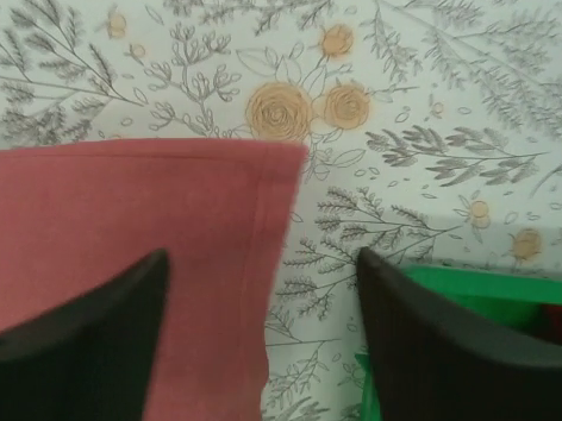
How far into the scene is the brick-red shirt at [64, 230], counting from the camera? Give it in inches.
Close to 10.2 inches.
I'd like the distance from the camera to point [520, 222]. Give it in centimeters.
I'd say 29.7 centimeters.
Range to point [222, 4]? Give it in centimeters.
26.8 centimeters from the camera.
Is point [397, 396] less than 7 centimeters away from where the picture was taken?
Nope.
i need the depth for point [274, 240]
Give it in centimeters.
28.1 centimeters.
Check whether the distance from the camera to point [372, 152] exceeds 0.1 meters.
Yep.
